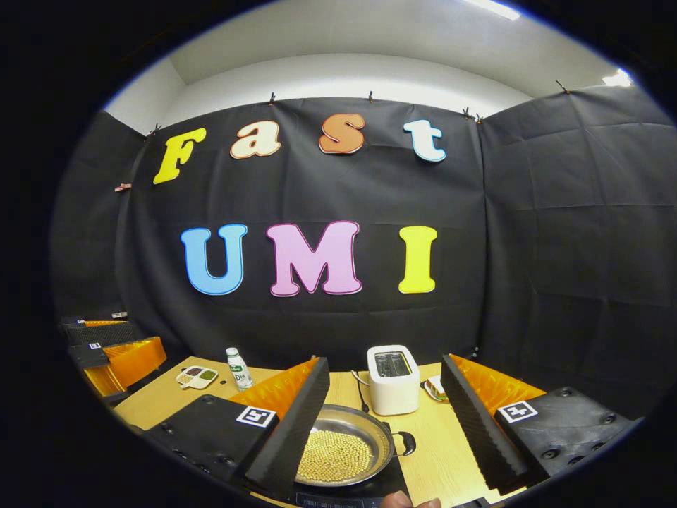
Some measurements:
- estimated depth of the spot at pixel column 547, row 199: 0.630 metres.
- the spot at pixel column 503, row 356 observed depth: 0.725 metres.
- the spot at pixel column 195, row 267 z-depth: 0.877 metres.
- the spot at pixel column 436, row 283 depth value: 0.920 metres.
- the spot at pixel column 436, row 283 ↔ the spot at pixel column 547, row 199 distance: 0.689 metres.
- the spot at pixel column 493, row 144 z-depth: 0.919 metres.
